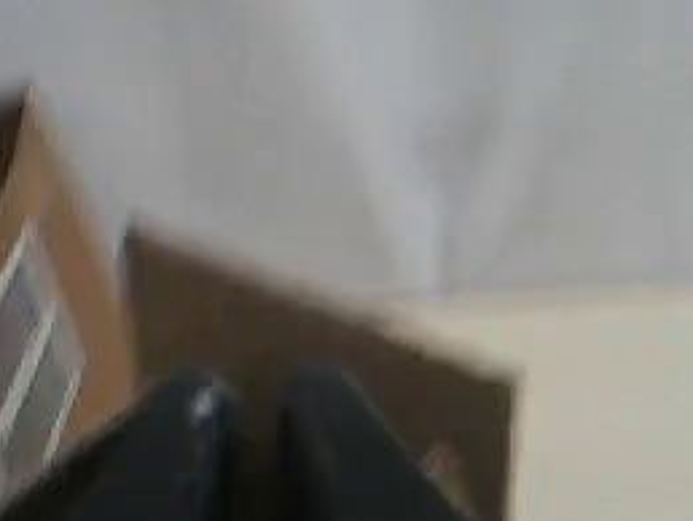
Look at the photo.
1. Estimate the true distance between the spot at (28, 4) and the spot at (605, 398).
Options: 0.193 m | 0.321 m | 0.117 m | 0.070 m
0.321 m
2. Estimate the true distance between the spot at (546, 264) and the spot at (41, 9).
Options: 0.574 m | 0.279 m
0.279 m
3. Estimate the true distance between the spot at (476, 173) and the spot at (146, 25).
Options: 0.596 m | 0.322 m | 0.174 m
0.174 m
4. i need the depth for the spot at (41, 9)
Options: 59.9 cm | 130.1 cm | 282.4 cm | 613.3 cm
59.9 cm
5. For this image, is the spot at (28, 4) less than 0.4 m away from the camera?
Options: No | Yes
No
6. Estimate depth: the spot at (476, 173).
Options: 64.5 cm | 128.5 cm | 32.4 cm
64.5 cm
